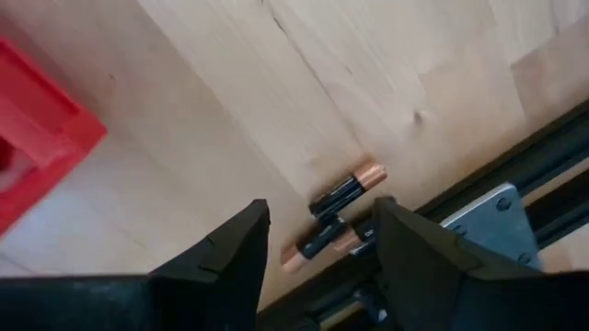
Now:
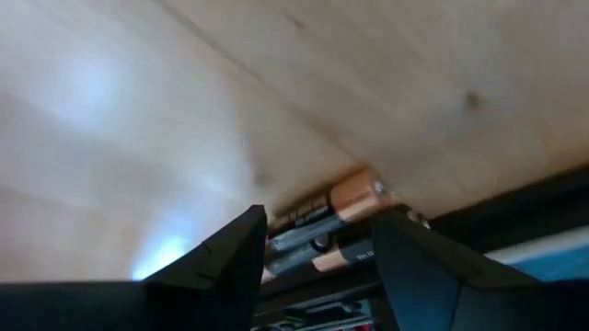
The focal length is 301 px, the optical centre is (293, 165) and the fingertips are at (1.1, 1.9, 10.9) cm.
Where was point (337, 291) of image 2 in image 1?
[349, 279]
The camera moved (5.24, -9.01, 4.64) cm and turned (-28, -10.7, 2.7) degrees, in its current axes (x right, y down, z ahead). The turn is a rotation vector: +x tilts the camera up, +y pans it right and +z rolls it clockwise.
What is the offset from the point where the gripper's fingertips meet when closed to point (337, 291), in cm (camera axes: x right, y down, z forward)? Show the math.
Match in image 1: (349, 279)
Lens distortion: small
With the camera's turn undone = (349, 279) rotated by (28, 10.7, -2.7) degrees = (408, 124)
Shift in y = 124 - 291 = -167 px
Pixels from centre = 124 - 165 = -41 px
Depth = (focal length * move down - pixels from centre * move ahead) / shift = (301 * (-9.01) - (-41) * 4.64) / (-167) = (-2712.01 - (-190.24)) / (-167) = -2521.77 / (-167) = 15.1 cm
Right of the camera = (x - centre x) * depth / focal length = (337 - 293) * 15.1 / 301 = 2.2 cm
Down from the camera = (y - centre y) * depth / focal length = (291 - 165) * 15.1 / 301 = 6.3 cm
Offset = (right, down, depth) - fingertips = (2.2, 6.3, 15.1) - (1.1, 1.9, 10.9) = (1.1, 4.4, 4.2) cm
Would the fingertips close on that exact spot? no
